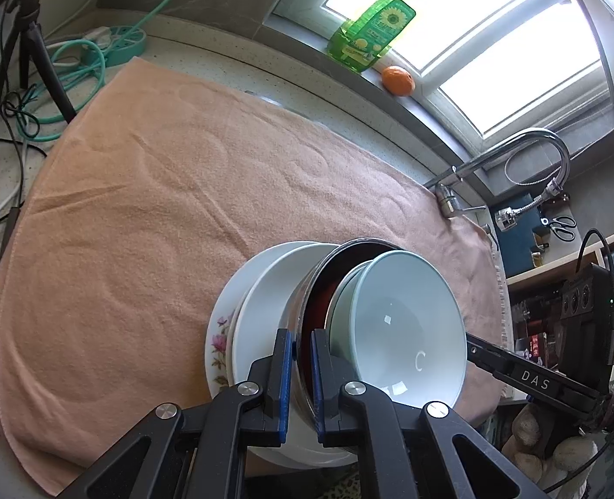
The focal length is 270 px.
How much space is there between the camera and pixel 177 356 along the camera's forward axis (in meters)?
0.173

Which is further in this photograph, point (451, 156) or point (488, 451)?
point (451, 156)

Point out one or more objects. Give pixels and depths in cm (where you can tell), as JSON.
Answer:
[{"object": "orange", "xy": [398, 79], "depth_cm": 44.5}, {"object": "peach towel", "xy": [168, 205], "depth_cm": 20.9}, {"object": "floral plate", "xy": [219, 333], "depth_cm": 17.3}, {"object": "white plate", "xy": [270, 296], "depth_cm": 17.6}, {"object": "chrome faucet", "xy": [564, 155]}, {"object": "green bottle", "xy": [372, 27]}]

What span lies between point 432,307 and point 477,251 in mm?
467

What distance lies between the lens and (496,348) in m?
0.139

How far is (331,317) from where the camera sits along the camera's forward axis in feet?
0.423

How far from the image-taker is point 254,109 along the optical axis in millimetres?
315

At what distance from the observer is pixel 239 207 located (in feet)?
0.805

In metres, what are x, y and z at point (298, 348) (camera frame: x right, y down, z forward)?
(-0.004, 0.046, 0.117)

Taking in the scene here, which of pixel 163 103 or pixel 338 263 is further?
pixel 163 103

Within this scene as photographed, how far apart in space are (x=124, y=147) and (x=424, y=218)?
45.0cm

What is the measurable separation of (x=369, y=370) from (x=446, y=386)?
2.35 inches

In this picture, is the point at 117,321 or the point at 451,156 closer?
the point at 117,321

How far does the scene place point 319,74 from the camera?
1.413 feet

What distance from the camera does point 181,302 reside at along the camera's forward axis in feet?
0.624

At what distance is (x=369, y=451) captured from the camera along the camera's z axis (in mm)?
49

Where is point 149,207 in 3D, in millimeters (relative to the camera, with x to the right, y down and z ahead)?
(-134, -38, 199)

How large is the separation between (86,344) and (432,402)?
0.213 meters
